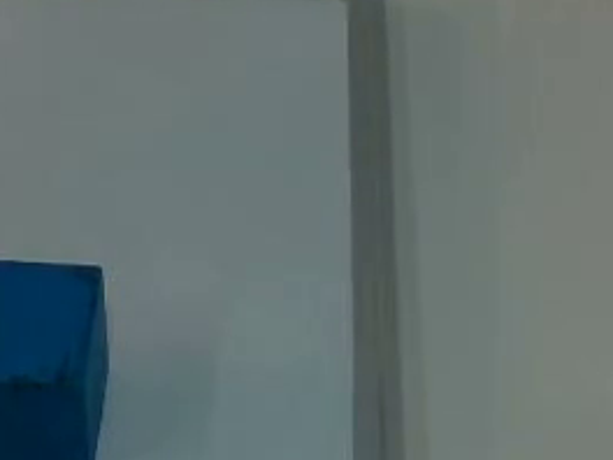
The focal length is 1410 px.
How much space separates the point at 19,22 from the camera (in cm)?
62.8

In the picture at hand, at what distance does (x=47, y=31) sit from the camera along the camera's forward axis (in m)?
0.624

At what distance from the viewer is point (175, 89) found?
59.9 cm

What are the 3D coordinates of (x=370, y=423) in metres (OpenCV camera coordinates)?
(0.022, 0.066, 0.477)

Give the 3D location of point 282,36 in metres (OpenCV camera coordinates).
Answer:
(-0.011, -0.083, 0.626)

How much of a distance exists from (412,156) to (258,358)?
129 mm

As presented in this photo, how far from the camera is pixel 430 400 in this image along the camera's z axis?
0.490 metres

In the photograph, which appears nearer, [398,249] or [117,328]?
[117,328]

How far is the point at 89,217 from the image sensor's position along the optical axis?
543 mm

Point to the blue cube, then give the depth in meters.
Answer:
(19, 368), 0.421 meters

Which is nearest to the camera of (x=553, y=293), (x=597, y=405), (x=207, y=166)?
(x=597, y=405)

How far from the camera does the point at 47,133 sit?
577 millimetres

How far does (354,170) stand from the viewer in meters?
0.567

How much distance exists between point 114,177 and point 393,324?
129 millimetres

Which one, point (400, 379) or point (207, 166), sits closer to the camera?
point (400, 379)

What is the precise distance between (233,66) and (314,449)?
0.671 feet

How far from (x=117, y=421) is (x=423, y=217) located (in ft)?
0.507

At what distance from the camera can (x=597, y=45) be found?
63.8 centimetres
